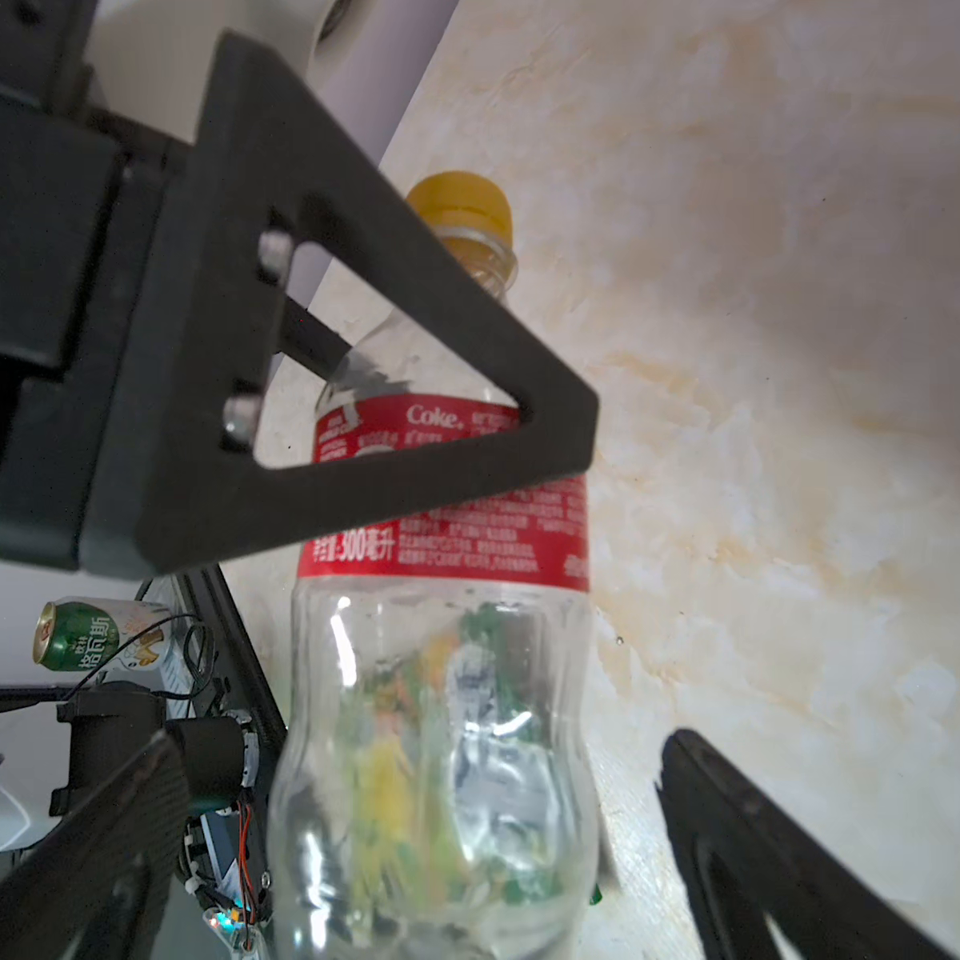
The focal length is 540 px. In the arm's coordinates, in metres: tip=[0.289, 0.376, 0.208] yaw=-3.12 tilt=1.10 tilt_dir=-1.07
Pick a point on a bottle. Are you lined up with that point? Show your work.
Bottle: at (482, 818)
Going straight down, the gripper lands at: (728, 741)
Offset right in the image ≈ 0.011 m (as if seen from straight overhead; perspective puts the point's pixel left of the landing spot)
Offset up in the image ≈ -0.007 m
Image right, in the arm's axes = (cos(yaw), sin(yaw)) = (cos(-3.12), sin(-3.12)) = (-1.000, -0.022)
Image up, in the arm's axes = (-sin(yaw), cos(yaw)) = (0.022, -1.000)
Move = offset right * image right + offset up * image up = 0.011 * (-1.000, -0.022) + (-0.007) * (0.022, -1.000) = (-0.011, 0.007) m
Goal = tip + move = (0.289, 0.376) + (-0.011, 0.007) = (0.278, 0.383) m
Length of the move = sqrt((-0.011)^2 + 0.007^2) = 0.013 m
Lined up (within 0.02 m)? 0.013 < 0.02, so yes
